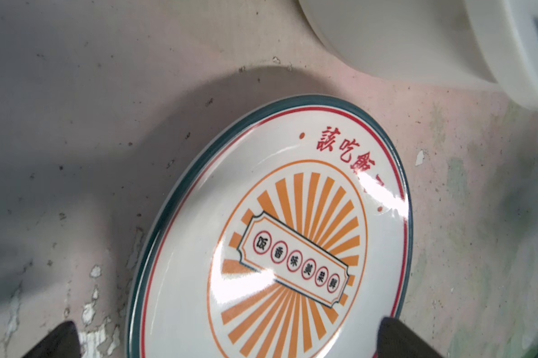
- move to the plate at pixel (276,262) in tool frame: 2.4 cm right / 3.1 cm down / 5.4 cm forward.
